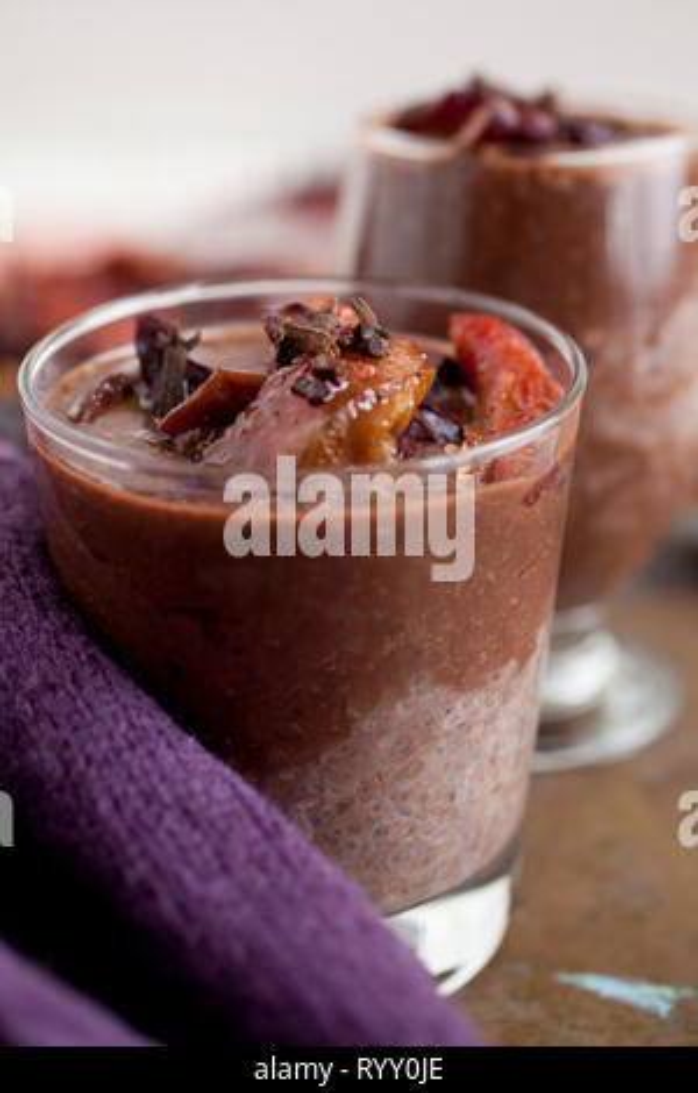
[request] The caramelized plum piece seen at x=331, y=419 is bigger or the glass rim seen at x=289, y=287 is bigger?
[reply] The glass rim is bigger.
[request] What is the maximum extent of the glass of chocolate pudding seen at x=336, y=587? Answer in cm.
[reply] About 10.3 cm, I think.
[request] Hey, how wide's the glass of chocolate pudding seen at x=336, y=587? Answer in cm.
[reply] Just about 7.3 cm.
